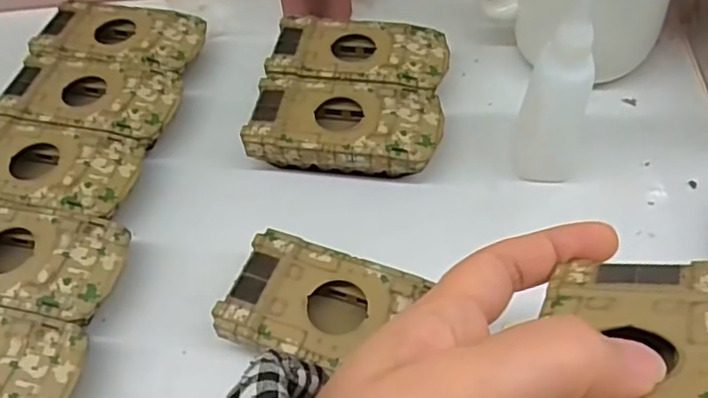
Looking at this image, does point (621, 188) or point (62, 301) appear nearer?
point (62, 301)

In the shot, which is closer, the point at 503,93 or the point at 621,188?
the point at 621,188

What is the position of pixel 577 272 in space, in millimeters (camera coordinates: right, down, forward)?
(71, 23, 198)

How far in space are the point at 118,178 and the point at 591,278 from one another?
222 millimetres

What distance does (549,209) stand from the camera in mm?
307

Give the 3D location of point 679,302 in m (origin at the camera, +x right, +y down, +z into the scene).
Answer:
(0.090, 0.029, 0.173)

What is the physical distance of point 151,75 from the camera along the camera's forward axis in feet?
1.135

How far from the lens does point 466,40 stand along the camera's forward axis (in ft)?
1.247

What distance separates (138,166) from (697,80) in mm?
305

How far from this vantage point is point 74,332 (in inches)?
10.10

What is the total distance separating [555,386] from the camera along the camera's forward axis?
13.0 cm

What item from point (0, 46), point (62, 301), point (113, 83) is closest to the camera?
point (62, 301)

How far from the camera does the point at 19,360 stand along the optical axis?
0.247 metres

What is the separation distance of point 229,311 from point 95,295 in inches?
2.44

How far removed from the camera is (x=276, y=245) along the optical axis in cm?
27.1

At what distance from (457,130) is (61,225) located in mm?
203

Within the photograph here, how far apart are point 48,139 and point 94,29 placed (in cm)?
8.9

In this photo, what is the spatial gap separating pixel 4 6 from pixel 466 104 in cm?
33.3

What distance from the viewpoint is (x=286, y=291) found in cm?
25.8

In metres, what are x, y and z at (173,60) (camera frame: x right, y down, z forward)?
(-0.103, -0.078, 0.356)

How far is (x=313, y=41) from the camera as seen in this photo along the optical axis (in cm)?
35.3

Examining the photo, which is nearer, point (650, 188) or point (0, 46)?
point (650, 188)

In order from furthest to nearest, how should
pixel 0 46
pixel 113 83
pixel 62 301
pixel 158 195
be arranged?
pixel 0 46, pixel 113 83, pixel 158 195, pixel 62 301
